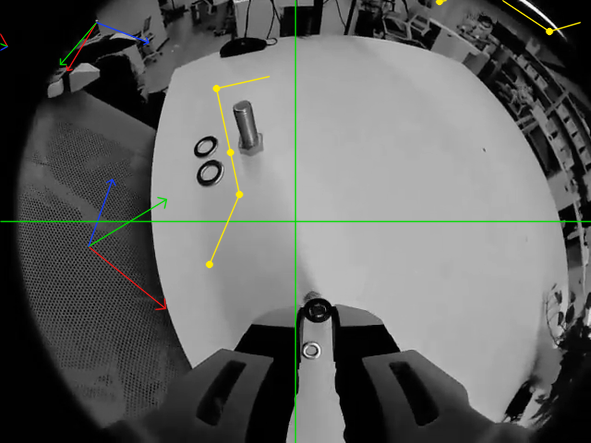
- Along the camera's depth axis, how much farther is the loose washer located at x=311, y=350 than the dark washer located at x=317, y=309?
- 1.8 inches more distance.
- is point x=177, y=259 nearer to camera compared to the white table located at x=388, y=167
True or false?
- true
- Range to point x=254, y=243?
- 7.5 inches.
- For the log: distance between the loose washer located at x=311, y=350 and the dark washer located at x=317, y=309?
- About 3.3 inches, straight-line.
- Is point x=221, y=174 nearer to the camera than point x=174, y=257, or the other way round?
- Point x=174, y=257 sits closer.
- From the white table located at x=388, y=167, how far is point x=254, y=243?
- Estimated: 7.4 inches.
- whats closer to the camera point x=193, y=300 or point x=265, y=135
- Going with point x=193, y=300.
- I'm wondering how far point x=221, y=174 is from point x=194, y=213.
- I get 2.2 inches.
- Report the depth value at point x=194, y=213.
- Depth: 7.7 inches.
